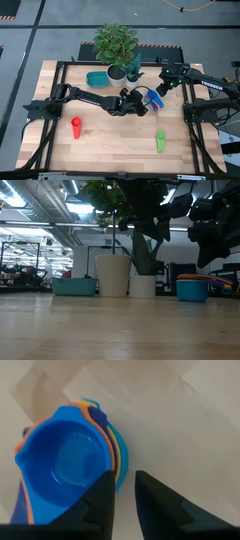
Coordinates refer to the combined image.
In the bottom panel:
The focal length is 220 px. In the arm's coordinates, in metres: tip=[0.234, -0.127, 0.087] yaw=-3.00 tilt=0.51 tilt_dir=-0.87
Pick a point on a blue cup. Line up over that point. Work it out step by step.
Blue cup: at (67, 466)
Spot straight below the gripper: (145, 468)
Gap right in the picture: about -0.058 m
Gap up in the picture: about 0.003 m
Picture right, in the arm's axes = (cos(yaw), sin(yaw)) = (cos(-3.00), sin(-3.00)) = (-0.990, -0.141)
Picture up, in the arm's axes = (-sin(yaw), cos(yaw)) = (0.141, -0.990)
Move = gap right * picture right + gap up * picture up = -0.058 * (-0.990, -0.141) + 0.003 * (0.141, -0.990) = (0.058, 0.005) m
New position = tip + move = (0.234, -0.127) + (0.058, 0.005) = (0.292, -0.122) m
Distance to move = sqrt(0.058^2 + 0.005^2) = 0.058 m
Lined up to begin with (within 0.02 m)? 0.058 >= 0.02, so no
